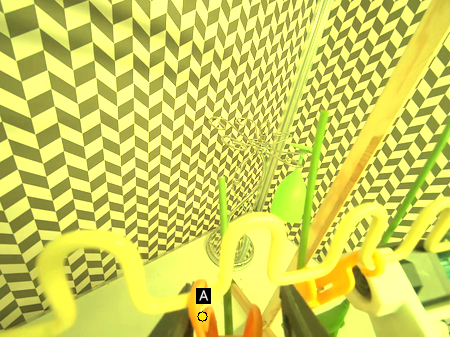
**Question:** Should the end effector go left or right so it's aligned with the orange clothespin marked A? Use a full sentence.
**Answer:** Measured against the claw, the orange clothespin marked A lies left.

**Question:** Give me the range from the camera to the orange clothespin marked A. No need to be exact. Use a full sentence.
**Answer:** The estimated depth of the orange clothespin marked A from the camera is 0.07 m.

